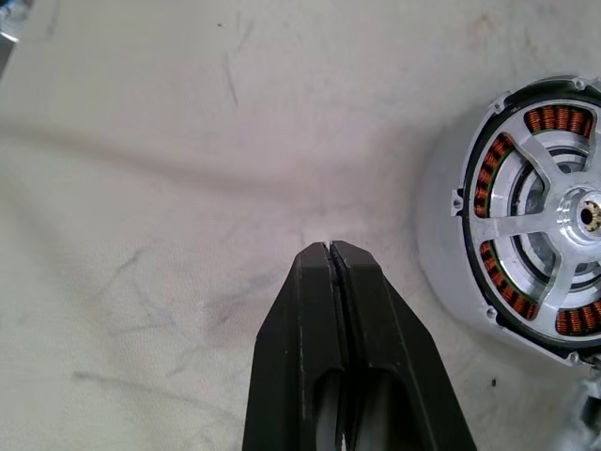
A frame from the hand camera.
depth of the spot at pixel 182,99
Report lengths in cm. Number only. 13.1
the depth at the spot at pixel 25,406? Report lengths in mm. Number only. 117
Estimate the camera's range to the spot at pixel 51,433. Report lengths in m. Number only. 0.118
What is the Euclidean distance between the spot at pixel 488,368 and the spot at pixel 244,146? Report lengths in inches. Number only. 5.1
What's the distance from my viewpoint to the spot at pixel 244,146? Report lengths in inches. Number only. 5.3
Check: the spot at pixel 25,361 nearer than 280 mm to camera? yes
